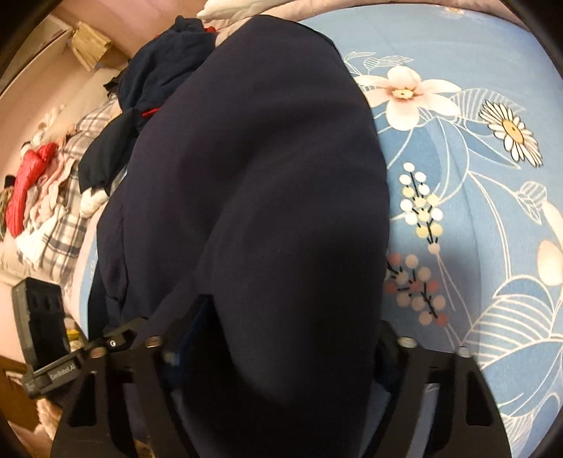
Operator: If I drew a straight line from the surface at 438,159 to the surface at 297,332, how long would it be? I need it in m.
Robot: Looks like 0.131m.
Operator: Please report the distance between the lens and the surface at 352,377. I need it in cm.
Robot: Close to 6.9cm.
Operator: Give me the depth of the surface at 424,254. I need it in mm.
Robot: Depth: 96mm.
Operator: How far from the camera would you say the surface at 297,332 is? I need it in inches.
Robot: The camera is 3.1in from the surface at 297,332.
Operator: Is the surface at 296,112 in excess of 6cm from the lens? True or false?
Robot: True
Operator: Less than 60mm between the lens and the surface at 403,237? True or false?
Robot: False
